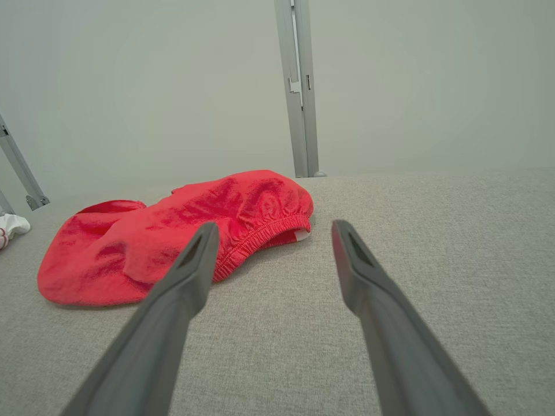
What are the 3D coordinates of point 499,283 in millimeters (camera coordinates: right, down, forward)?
(189, 65, 246)

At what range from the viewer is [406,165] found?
0.781m

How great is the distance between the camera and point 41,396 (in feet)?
0.712

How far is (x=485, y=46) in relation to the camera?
2.043 ft

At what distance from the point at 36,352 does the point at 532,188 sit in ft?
1.963

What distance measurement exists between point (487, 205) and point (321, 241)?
21.1 centimetres

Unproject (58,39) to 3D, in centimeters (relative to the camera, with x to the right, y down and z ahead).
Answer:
(-62.4, -48.4, 76.3)

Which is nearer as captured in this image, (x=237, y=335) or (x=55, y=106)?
(x=237, y=335)

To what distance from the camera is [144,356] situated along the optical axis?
59mm

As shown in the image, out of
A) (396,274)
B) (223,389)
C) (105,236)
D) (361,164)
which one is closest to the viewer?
(223,389)

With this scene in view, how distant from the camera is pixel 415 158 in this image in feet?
2.525

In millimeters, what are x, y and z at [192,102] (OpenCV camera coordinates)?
(-239, -297, 791)

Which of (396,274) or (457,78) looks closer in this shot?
(396,274)

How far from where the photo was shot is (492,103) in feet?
2.210

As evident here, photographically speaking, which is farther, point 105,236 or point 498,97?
point 498,97

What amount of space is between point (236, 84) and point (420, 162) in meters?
0.528

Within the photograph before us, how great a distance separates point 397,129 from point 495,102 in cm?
21.8

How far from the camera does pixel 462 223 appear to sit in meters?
0.324

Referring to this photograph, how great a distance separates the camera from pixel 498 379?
0.609ft

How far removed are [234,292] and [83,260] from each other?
172mm

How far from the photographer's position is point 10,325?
0.921ft

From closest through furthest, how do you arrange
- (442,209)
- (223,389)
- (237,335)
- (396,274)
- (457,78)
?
(223,389)
(237,335)
(396,274)
(442,209)
(457,78)

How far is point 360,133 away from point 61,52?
886mm
